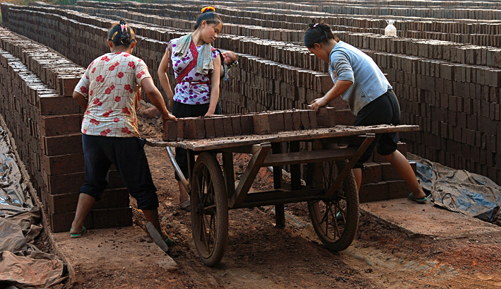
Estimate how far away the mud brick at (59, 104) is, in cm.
497.3
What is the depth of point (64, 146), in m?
4.98
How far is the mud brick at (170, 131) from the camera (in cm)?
447.3
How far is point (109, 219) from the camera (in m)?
5.16
